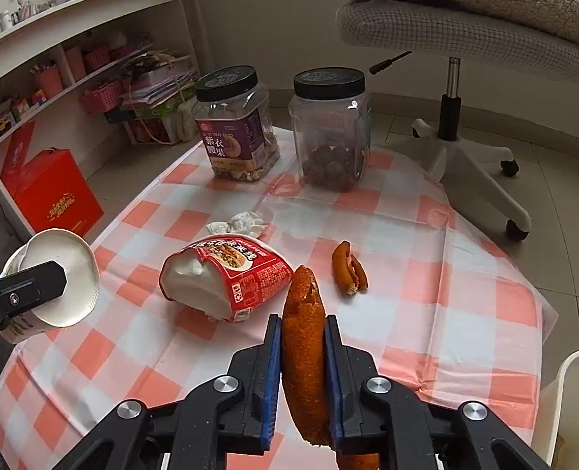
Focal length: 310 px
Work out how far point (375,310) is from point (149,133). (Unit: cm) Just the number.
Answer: 128.0
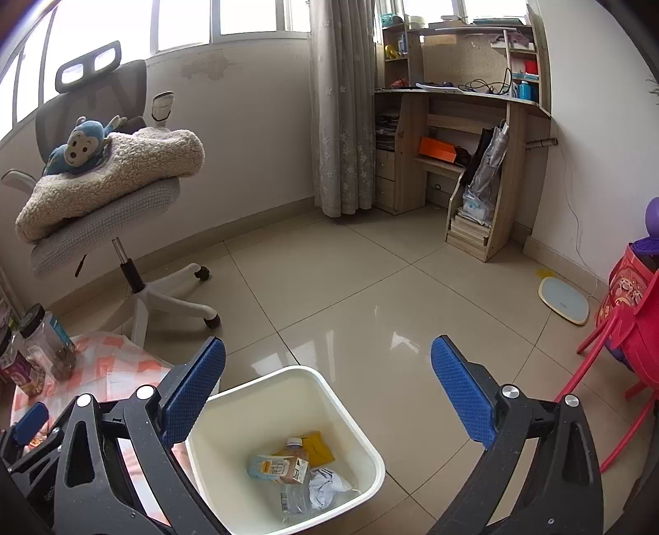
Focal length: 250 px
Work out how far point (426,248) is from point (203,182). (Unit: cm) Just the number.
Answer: 113.6
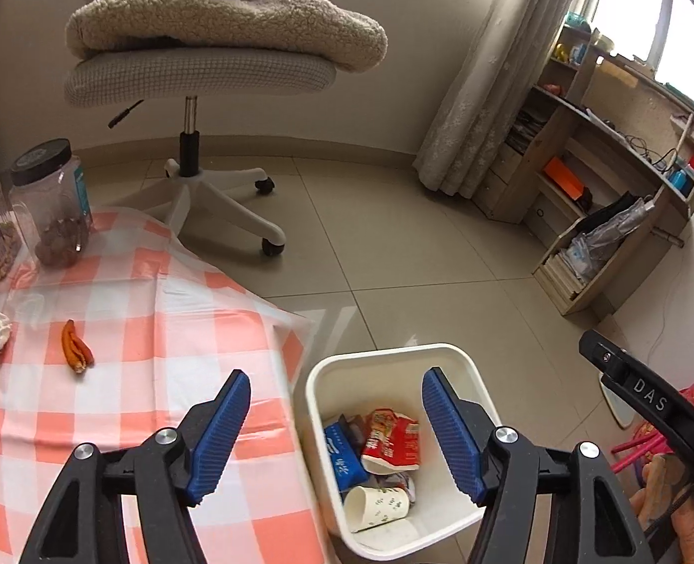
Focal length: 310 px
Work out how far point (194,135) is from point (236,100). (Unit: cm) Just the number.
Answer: 51.8
